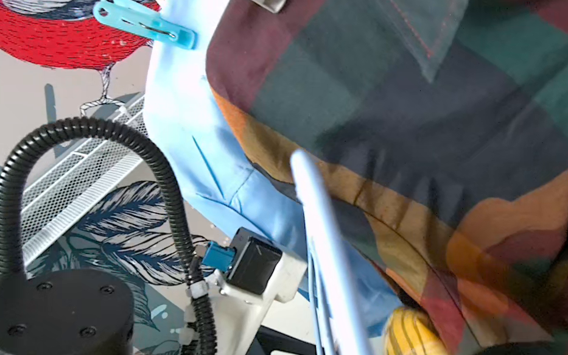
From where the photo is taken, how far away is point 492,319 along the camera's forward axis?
0.279 metres

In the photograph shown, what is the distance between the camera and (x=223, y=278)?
257 mm

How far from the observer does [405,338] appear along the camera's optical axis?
1.017 feet

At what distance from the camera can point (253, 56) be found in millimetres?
230

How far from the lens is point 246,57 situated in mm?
230

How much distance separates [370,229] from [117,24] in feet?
0.657

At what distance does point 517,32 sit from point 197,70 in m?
0.212

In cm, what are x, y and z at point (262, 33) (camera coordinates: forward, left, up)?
(22.5, 0.9, 7.0)

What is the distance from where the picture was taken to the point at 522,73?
20.5 cm

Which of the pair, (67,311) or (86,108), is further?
(86,108)

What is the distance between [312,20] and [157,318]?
686 mm

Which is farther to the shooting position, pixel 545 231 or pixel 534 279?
pixel 534 279

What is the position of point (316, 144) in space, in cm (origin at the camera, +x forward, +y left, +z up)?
(25.0, -2.2, 1.8)

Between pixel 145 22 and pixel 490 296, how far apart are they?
0.298 meters

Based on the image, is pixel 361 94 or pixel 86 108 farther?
pixel 86 108

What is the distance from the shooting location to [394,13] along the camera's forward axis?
0.174 metres

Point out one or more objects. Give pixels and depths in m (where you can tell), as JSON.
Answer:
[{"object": "hanger", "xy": [335, 274]}, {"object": "teal clothespin", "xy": [143, 21], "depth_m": 0.292}, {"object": "blue shirt", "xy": [180, 90], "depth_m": 0.318}]

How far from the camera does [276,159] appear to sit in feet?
0.826
